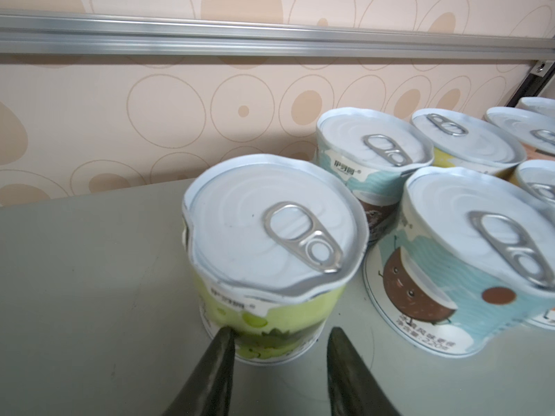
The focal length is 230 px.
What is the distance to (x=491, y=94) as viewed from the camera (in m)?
0.521

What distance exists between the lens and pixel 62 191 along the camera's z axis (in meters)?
0.367

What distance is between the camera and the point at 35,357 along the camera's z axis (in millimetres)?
104

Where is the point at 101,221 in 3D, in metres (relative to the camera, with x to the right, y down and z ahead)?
(-0.119, 0.009, 0.158)

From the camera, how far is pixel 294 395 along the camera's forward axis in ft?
0.340

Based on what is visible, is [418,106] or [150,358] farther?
[418,106]

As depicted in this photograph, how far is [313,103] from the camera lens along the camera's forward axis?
0.403 metres

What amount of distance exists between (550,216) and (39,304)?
10.08 inches

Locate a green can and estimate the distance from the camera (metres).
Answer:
[271,231], 0.088 metres

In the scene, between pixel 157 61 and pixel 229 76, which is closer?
pixel 157 61

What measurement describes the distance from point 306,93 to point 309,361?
37.3 centimetres

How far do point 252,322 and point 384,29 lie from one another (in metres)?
0.434

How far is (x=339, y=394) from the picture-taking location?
3.10 inches

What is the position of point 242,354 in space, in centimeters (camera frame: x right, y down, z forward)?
(-1.6, 6.3, 10.7)

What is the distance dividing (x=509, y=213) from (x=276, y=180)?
4.38 inches

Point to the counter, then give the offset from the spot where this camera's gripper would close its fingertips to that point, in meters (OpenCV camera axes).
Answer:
(58, 288), offset (-0.118, -0.011, 0.032)

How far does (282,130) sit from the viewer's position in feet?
1.376

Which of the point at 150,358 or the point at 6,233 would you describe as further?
the point at 6,233

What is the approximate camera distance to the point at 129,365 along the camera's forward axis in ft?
0.346
